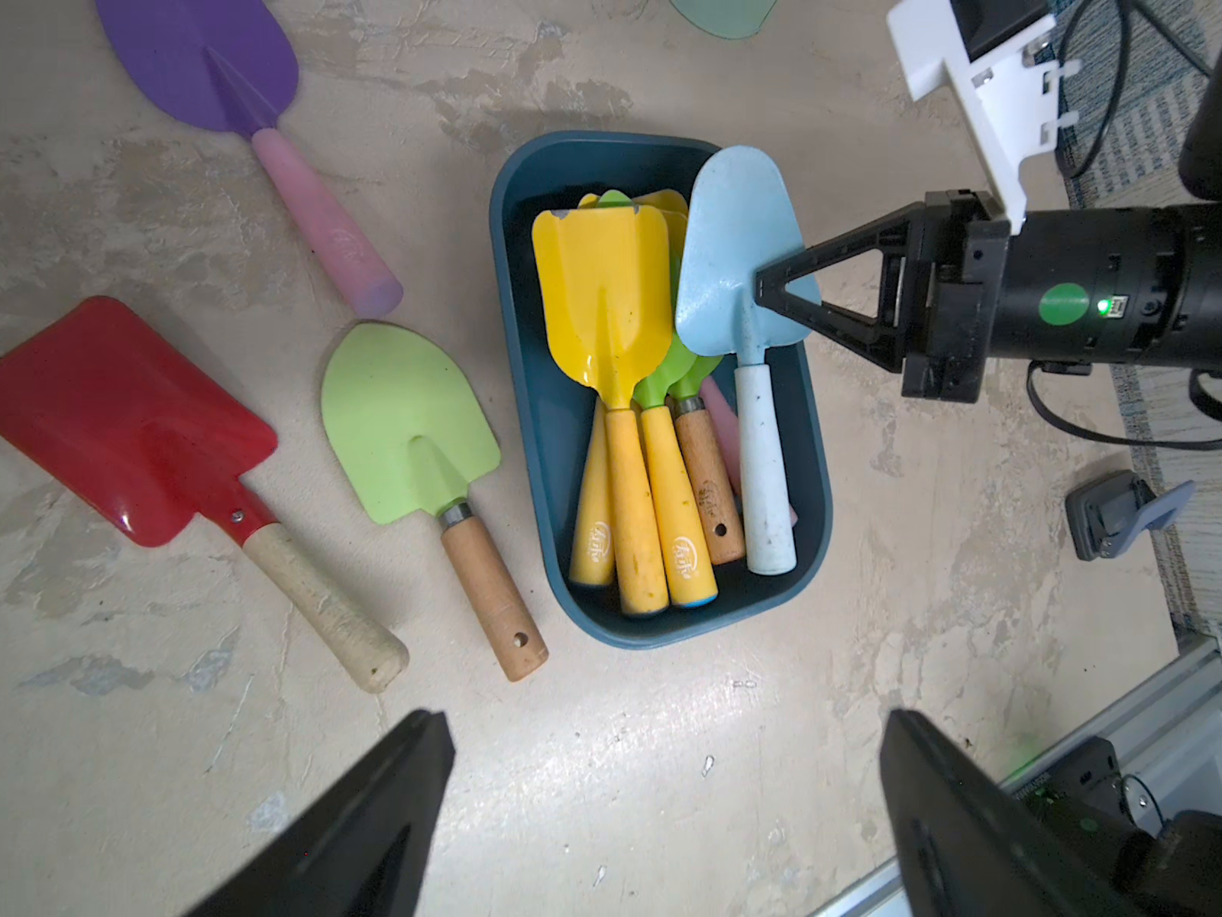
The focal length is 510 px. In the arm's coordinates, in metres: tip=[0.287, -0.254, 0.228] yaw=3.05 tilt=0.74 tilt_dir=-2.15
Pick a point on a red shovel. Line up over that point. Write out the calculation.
Red shovel: pixel (118, 413)
Where the gripper would land: (530, 611)
Offset right in the image ~ -0.173 m
Offset up in the image ~ 0.084 m
Image right, in the arm's axes = (cos(yaw), sin(yaw)) = (cos(3.05), sin(3.05)) = (-0.996, 0.091)
Image up, in the arm's axes = (-sin(yaw), cos(yaw)) = (-0.091, -0.996)
Move = offset right * image right + offset up * image up = -0.173 * (-0.996, 0.091) + 0.084 * (-0.091, -0.996) = (0.165, -0.099) m
Target = tip + move = (0.287, -0.254) + (0.165, -0.099) = (0.452, -0.353) m
Length of the move = sqrt(0.165**2 + (-0.099)**2) = 0.192 m
Lined up to begin with (within 0.02 m)? 0.192 >= 0.02, so no
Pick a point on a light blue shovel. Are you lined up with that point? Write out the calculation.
Light blue shovel: pixel (733, 230)
Where the gripper would land: (530, 611)
Offset right in the image ~ 0.081 m
Offset up in the image ~ 0.173 m
Image right, in the arm's axes = (cos(yaw), sin(yaw)) = (cos(3.05), sin(3.05)) = (-0.996, 0.091)
Image up, in the arm's axes = (-sin(yaw), cos(yaw)) = (-0.091, -0.996)
Move = offset right * image right + offset up * image up = 0.081 * (-0.996, 0.091) + 0.173 * (-0.091, -0.996) = (-0.096, -0.165) m
Target = tip + move = (0.287, -0.254) + (-0.096, -0.165) = (0.191, -0.419) m
Length of the move = sqrt((-0.096)**2 + (-0.165)**2) = 0.191 m
Lined up (within 0.02 m)? 0.191 >= 0.02, so no
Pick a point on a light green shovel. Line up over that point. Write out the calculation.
Light green shovel: pixel (408, 420)
Where the gripper would land: (530, 611)
Offset right in the image ~ -0.063 m
Offset up in the image ~ 0.092 m
Image right, in the arm's axes = (cos(yaw), sin(yaw)) = (cos(3.05), sin(3.05)) = (-0.996, 0.091)
Image up, in the arm's axes = (-sin(yaw), cos(yaw)) = (-0.091, -0.996)
Move = offset right * image right + offset up * image up = -0.063 * (-0.996, 0.091) + 0.092 * (-0.091, -0.996) = (0.054, -0.097) m
Target = tip + move = (0.287, -0.254) + (0.054, -0.097) = (0.341, -0.351) m
Length of the move = sqrt(0.054**2 + (-0.097)**2) = 0.111 m
Lined up to begin with (within 0.02 m)? 0.111 >= 0.02, so no
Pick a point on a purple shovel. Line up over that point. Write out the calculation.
Purple shovel: pixel (198, 56)
Where the gripper would land: (530, 611)
Offset right in the image ~ -0.167 m
Offset up in the image ~ 0.253 m
Image right, in the arm's axes = (cos(yaw), sin(yaw)) = (cos(3.05), sin(3.05)) = (-0.996, 0.091)
Image up, in the arm's axes = (-sin(yaw), cos(yaw)) = (-0.091, -0.996)
Move = offset right * image right + offset up * image up = -0.167 * (-0.996, 0.091) + 0.253 * (-0.091, -0.996) = (0.143, -0.267) m
Target = tip + move = (0.287, -0.254) + (0.143, -0.267) = (0.430, -0.521) m
Length of the move = sqrt(0.143**2 + (-0.267)**2) = 0.303 m
Lined up to begin with (within 0.02 m)? 0.303 >= 0.02, so no
